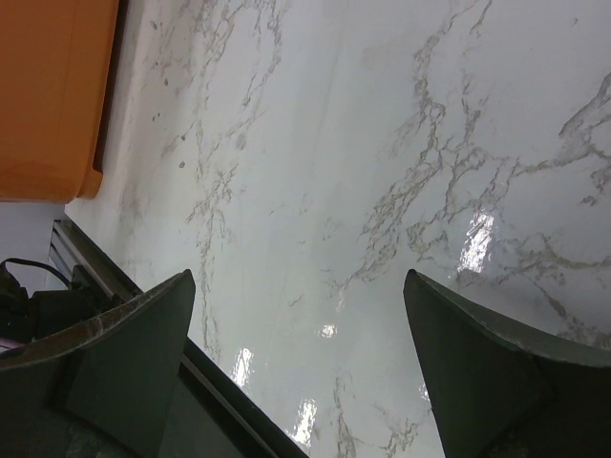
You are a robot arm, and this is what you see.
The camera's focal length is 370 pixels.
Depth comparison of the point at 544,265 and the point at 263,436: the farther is the point at 263,436.
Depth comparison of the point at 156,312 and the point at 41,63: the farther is the point at 41,63.
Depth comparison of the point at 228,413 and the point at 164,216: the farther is the point at 164,216.
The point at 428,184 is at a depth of one hundred seventy-one millimetres.
